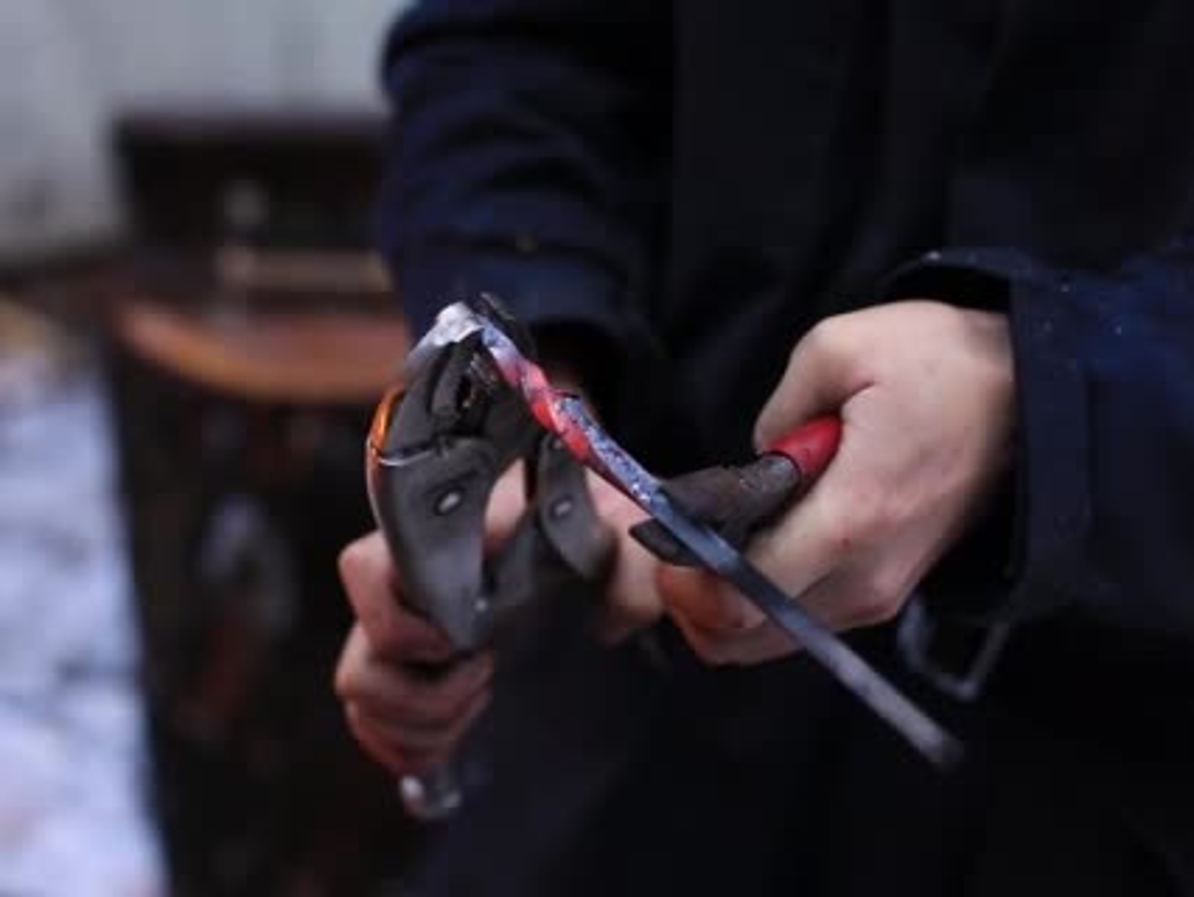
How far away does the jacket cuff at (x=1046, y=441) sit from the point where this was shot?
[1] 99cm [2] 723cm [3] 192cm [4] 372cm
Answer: [1]
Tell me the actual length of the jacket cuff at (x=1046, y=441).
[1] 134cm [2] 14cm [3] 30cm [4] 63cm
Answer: [2]
